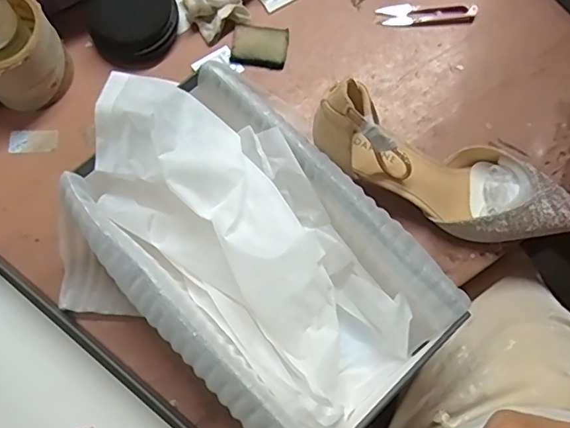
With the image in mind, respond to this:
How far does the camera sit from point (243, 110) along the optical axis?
433 mm

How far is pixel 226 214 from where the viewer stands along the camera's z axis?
39.5 centimetres

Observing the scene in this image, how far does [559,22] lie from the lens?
0.569 meters

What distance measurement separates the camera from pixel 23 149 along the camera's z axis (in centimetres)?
51.7

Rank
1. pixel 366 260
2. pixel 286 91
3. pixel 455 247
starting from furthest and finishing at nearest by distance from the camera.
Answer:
pixel 286 91, pixel 455 247, pixel 366 260

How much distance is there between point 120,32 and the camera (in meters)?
0.516

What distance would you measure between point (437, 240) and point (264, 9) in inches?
12.01

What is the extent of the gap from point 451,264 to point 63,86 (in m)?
0.427

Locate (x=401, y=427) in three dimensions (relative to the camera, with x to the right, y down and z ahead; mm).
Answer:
(108, 198, 482)

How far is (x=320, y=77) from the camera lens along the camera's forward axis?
1.793 ft

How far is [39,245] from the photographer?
492 millimetres

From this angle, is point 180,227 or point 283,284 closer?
point 283,284

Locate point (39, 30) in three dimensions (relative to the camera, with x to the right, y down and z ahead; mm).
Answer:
(-227, -169, 474)

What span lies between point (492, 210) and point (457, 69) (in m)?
0.163

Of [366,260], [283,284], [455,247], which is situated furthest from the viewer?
[455,247]

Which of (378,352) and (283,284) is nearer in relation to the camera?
(283,284)

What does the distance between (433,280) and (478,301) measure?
6.07 inches

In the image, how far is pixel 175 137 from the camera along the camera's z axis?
15.86 inches

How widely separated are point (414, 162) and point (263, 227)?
0.532ft

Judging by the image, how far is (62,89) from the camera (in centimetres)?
53.3

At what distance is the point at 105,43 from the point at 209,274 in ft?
0.907

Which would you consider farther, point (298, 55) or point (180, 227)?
point (298, 55)

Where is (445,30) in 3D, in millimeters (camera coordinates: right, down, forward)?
(169, -194, 557)
